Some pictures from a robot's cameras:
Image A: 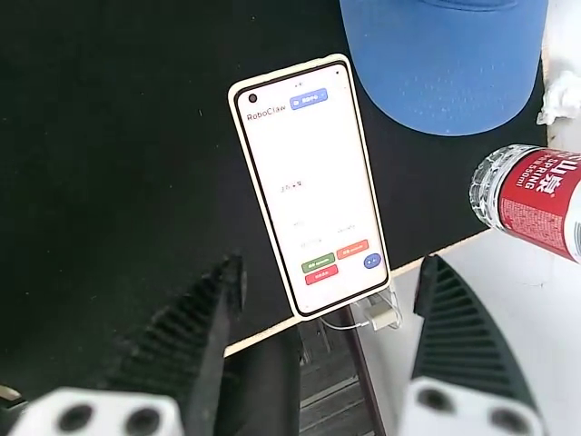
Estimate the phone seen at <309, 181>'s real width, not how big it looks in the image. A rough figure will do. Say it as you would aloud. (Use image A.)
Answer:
seventy-eight millimetres
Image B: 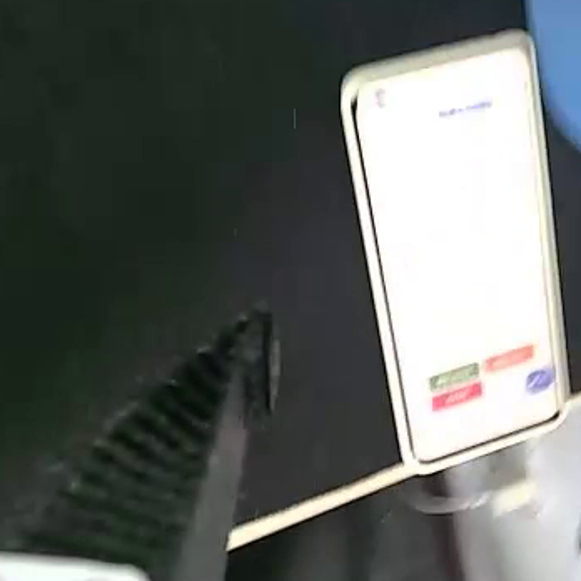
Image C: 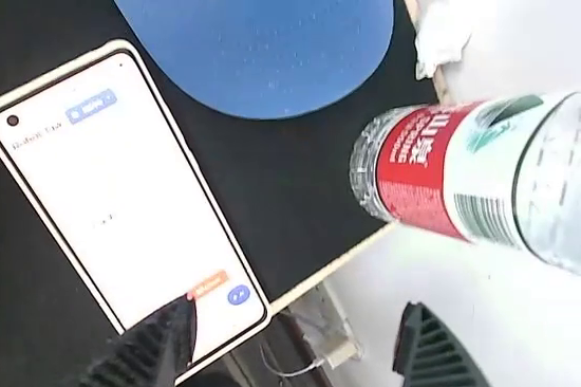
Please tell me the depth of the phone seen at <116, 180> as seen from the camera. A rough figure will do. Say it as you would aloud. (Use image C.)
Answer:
two hundred thirty-two millimetres
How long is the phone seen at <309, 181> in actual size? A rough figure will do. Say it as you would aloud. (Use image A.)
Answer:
one hundred sixty-five millimetres
